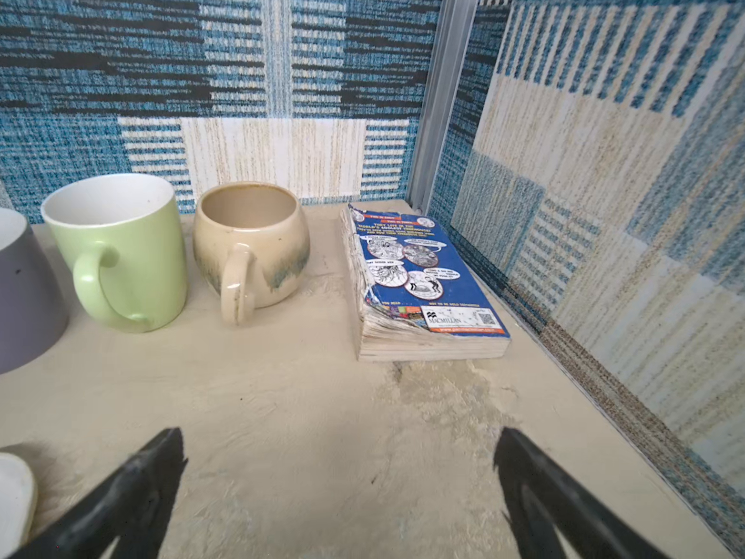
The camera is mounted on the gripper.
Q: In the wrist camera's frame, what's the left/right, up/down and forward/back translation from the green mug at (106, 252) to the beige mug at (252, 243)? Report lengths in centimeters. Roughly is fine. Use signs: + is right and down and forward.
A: [8, -1, 4]
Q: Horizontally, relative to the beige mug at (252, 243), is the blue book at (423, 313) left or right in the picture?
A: right
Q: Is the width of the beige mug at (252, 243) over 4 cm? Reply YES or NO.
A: YES.
